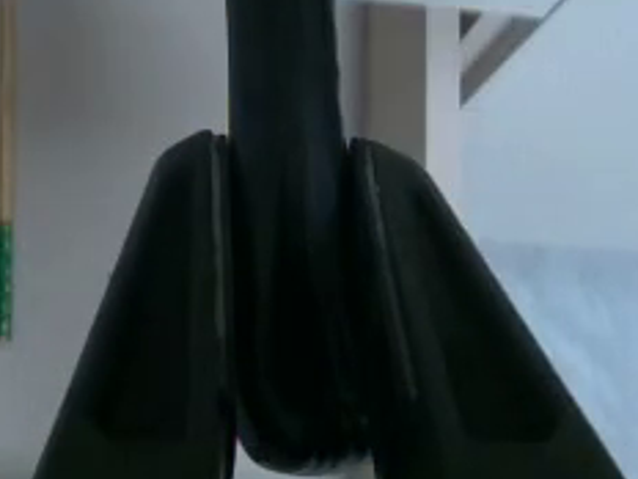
**nearer the camera? point (606, 315) or point (59, 238)**
point (59, 238)

**distance camera point (108, 229)**
55.9cm

**Guess how far point (28, 125) is from the lens.**
56.4cm

**Which object has the greater depth, point (512, 150) or point (78, 238)?**
point (512, 150)

**Depth of point (39, 331) from the viewer?**
53.8cm

